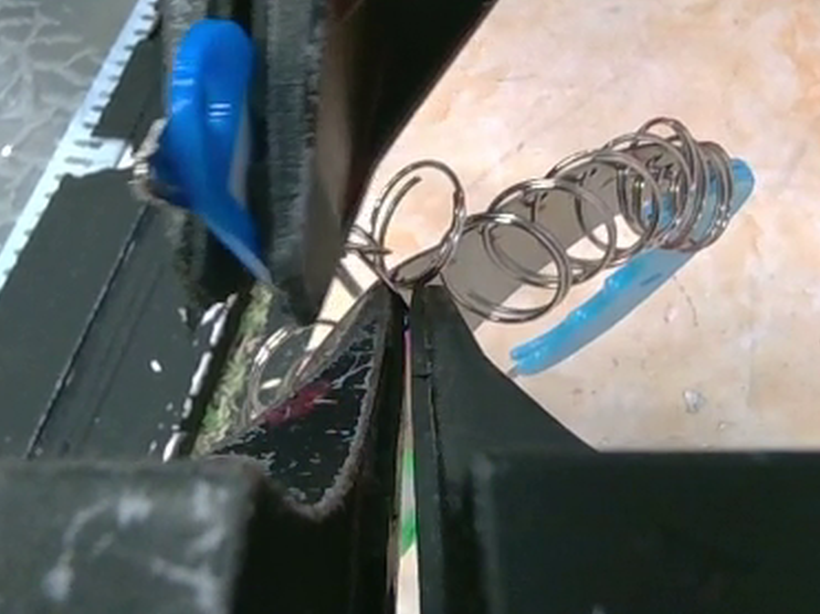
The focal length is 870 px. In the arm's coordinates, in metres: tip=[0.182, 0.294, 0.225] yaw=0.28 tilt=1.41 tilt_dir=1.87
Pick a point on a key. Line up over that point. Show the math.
Key: pixel (208, 124)
Spot straight below the gripper: (415, 303)
Gap right in the image ≈ -0.011 m
Gap up in the image ≈ -0.012 m (as if seen from straight overhead; perspective puts the point's pixel above the landing spot)
Image right, in the arm's axes = (cos(yaw), sin(yaw)) = (cos(0.28), sin(0.28)) = (0.961, 0.276)
Image up, in the arm's axes = (-sin(yaw), cos(yaw)) = (-0.276, 0.961)
Move = gap right * image right + gap up * image up = -0.011 * (0.961, 0.276) + (-0.012) * (-0.276, 0.961) = (-0.007, -0.015) m
Goal = tip + move = (0.182, 0.294) + (-0.007, -0.015) = (0.175, 0.279) m
Distance to move = sqrt((-0.007)^2 + (-0.015)^2) = 0.017 m
Lined up before the move (within 0.02 m)? 0.017 < 0.02, so yes
